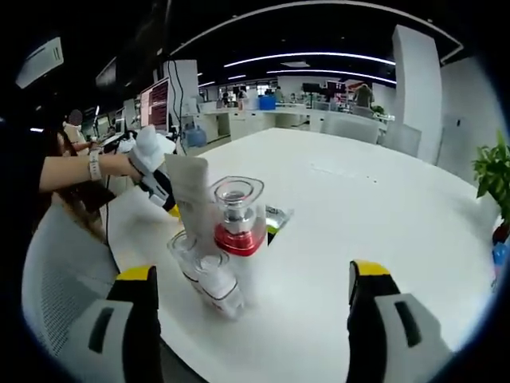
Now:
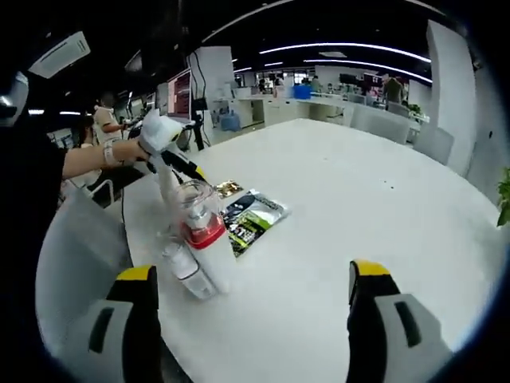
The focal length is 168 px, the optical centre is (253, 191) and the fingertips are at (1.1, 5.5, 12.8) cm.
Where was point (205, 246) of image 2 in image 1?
[251, 253]
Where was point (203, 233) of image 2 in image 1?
[248, 237]
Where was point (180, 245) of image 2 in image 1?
[217, 257]
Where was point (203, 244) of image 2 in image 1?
[249, 250]
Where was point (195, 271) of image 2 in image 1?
[235, 285]
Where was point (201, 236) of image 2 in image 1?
[246, 241]
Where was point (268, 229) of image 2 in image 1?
[276, 234]
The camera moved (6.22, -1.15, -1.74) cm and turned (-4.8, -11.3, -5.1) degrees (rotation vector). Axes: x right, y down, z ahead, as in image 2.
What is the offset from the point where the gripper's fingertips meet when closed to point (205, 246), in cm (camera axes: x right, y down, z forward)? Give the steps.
In image 1: (251, 253)
Lens distortion: small
Without the rotation = (251, 253) rotated by (4.8, 11.3, 5.1) degrees = (279, 239)
Parallax in x = 279 - 205 = 74 px
Pixels from centre = 279 - 253 = 26 px
Depth = (focal length * move right - pixels from centre * move ahead) / parallax = (168 * 6.22 - 26 * (-1.74)) / 74 = (1044.96 - (-45.24)) / 74 = 1090.2 / 74 = 14.7 cm
Right of the camera ≈ -4.5 cm
Down from the camera ≈ 5.2 cm
Offset = (right, down, depth) - fingertips = (-4.5, 5.2, 14.7) - (1.1, 5.5, 12.8) = (-5.6, -0.3, 1.9) cm
Would closing now pinch that exact spot? no
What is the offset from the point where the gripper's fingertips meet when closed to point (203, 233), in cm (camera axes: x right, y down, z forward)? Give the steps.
In image 1: (248, 237)
Lens distortion: small
Without the rotation = (248, 237) rotated by (4.8, 11.3, 5.1) degrees = (278, 223)
Parallax in x = 278 - 203 = 75 px
Pixels from centre = 278 - 253 = 25 px
Depth = (focal length * move right - pixels from centre * move ahead) / parallax = (168 * 6.22 - 25 * (-1.74)) / 75 = (1044.96 - (-43.5)) / 75 = 1088.46 / 75 = 14.5 cm
Right of the camera ≈ -4.5 cm
Down from the camera ≈ 3.8 cm
Offset = (right, down, depth) - fingertips = (-4.5, 3.8, 14.5) - (1.1, 5.5, 12.8) = (-5.6, -1.7, 1.7) cm
Would closing now pinch that exact spot? no
